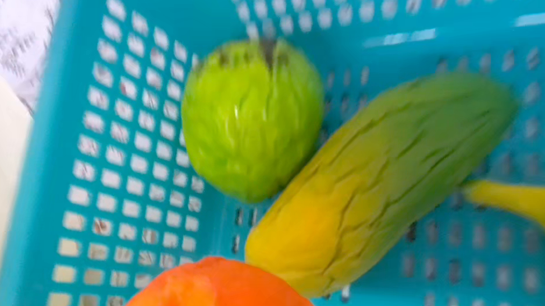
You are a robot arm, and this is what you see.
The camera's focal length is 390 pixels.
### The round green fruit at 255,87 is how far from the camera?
Estimated at 15.9 cm.

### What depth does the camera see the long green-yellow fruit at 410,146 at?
I'd estimate 15.2 cm.

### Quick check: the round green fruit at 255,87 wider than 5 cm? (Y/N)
Y

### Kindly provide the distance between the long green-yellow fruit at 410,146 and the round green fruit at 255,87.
About 6.5 cm apart.

